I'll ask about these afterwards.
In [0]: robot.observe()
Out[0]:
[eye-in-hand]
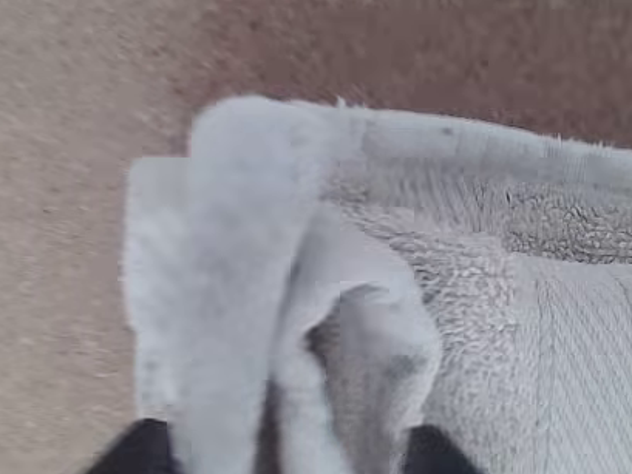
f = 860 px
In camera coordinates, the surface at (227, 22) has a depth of 16.5 centimetres.
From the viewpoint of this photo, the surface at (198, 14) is 16.5 centimetres away.
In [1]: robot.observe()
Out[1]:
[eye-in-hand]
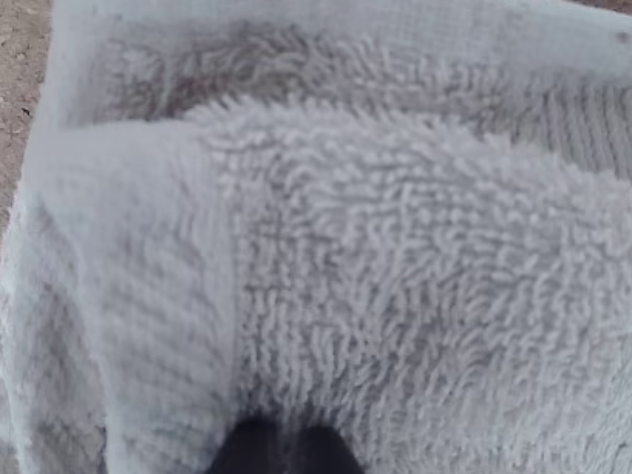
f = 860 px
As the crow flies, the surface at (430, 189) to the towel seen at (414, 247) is 0.7 centimetres.
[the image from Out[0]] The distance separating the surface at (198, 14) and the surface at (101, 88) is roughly 2.6 centimetres.
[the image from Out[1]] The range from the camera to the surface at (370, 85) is 10.4 centimetres.
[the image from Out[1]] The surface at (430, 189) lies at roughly 9.8 centimetres from the camera.
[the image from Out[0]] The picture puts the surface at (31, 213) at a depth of 17.5 centimetres.
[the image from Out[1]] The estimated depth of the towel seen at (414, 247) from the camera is 9.8 centimetres.
